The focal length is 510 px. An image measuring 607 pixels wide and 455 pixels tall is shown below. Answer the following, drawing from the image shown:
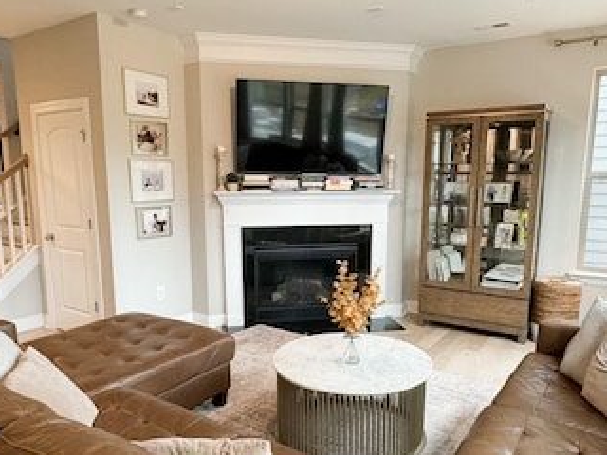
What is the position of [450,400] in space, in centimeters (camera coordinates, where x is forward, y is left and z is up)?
(308, -92, -109)

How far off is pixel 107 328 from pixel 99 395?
2.74 ft

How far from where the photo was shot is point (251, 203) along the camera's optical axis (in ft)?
15.4

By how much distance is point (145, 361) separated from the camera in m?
2.49

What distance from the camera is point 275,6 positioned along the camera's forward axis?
3787mm

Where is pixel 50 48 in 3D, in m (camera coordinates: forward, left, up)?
(4.30, 2.07, 1.44)

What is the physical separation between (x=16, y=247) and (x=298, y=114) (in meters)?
2.93

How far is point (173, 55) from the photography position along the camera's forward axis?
453 cm

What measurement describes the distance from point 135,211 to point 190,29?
1.57 m

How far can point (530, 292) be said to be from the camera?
14.0 ft

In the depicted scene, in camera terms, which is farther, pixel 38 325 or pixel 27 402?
pixel 38 325

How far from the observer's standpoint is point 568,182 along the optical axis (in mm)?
4351

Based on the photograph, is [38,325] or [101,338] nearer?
[101,338]

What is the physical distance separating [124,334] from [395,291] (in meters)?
3.01

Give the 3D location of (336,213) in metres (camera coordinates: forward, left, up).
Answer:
(4.86, -0.32, 0.11)

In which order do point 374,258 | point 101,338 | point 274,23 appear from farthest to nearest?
point 374,258
point 274,23
point 101,338

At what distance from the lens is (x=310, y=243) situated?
15.9 ft

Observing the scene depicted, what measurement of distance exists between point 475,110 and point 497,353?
202cm

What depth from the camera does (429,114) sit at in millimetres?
4576

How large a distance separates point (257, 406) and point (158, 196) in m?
2.26

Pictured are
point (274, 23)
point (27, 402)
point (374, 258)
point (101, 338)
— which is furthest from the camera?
point (374, 258)

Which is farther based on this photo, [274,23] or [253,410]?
[274,23]

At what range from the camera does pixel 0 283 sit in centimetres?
446
